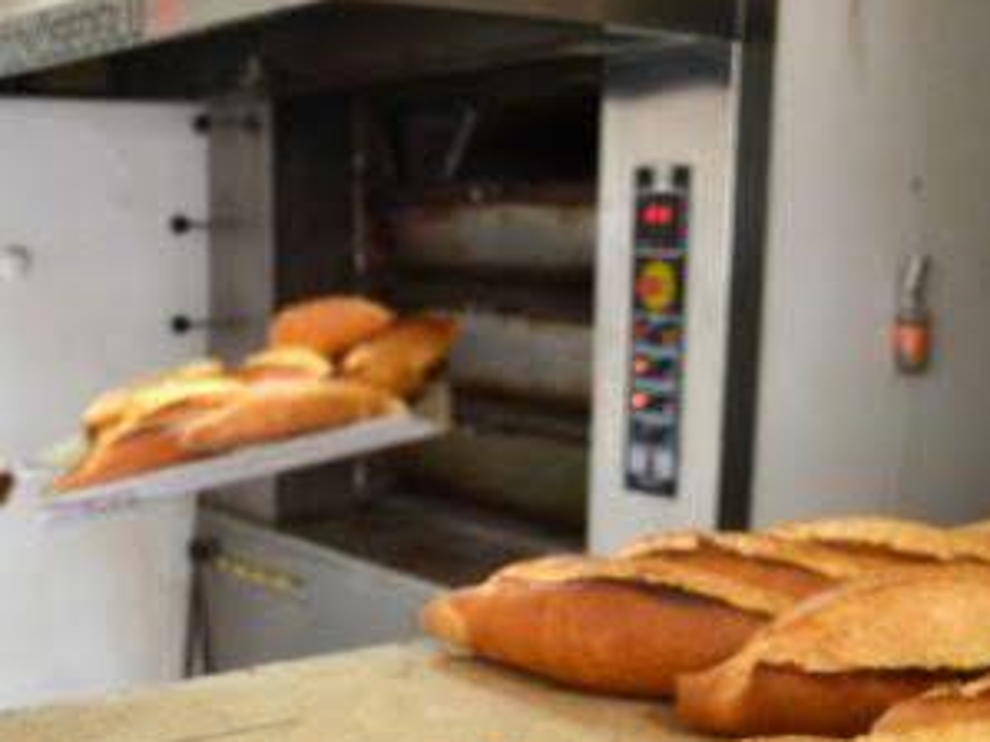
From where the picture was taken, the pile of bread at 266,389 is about 379cm away.
